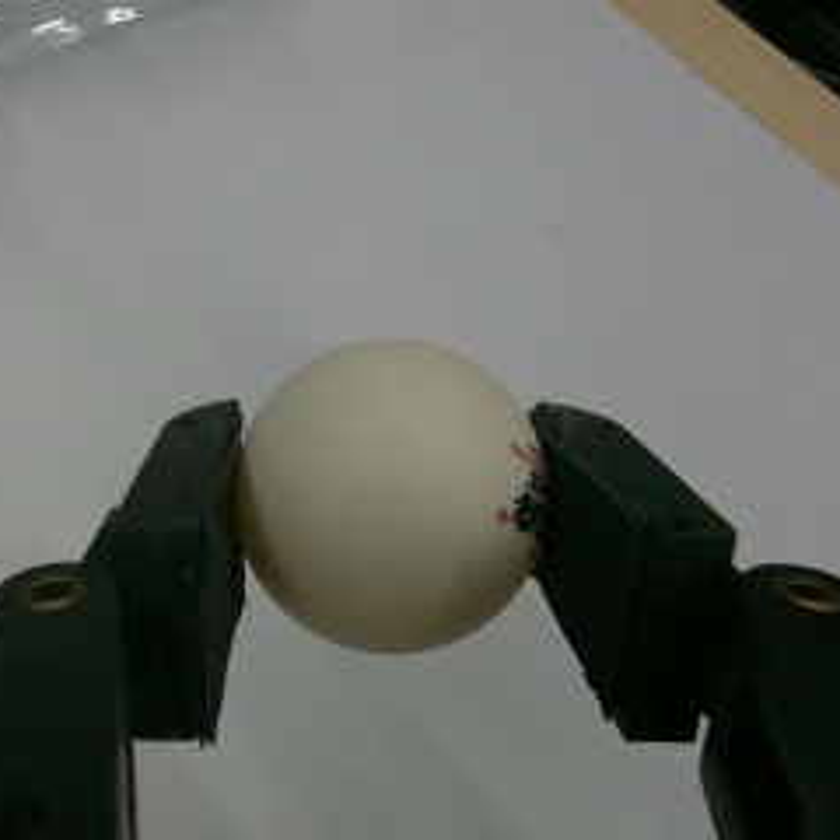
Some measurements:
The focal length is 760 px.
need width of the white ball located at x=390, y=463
0.035 metres
